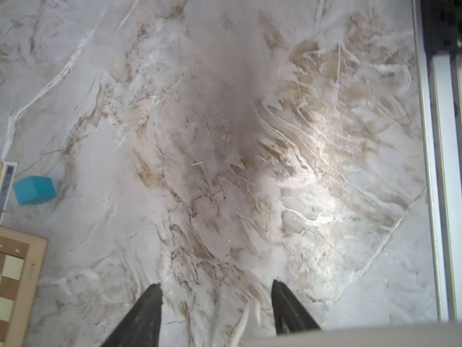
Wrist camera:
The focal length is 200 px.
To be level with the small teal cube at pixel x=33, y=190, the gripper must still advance 16.6 cm.
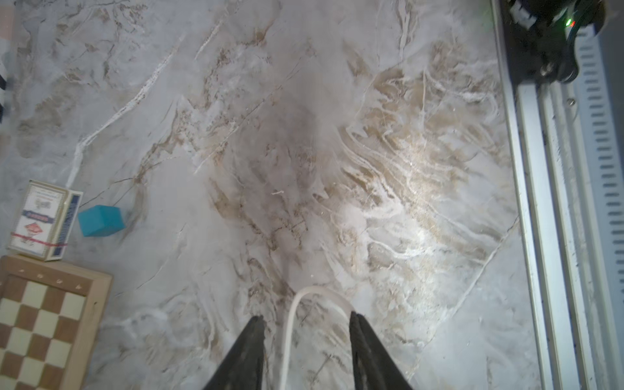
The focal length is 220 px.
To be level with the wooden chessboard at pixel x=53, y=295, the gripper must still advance 12.4 cm.
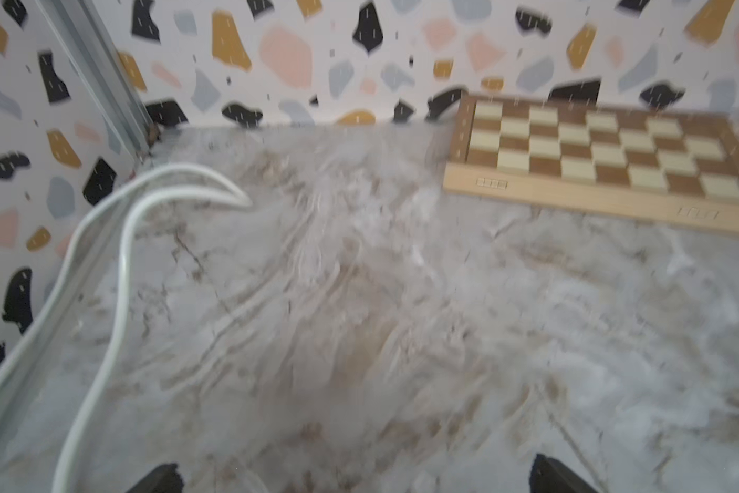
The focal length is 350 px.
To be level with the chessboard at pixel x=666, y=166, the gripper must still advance 22.6 cm.
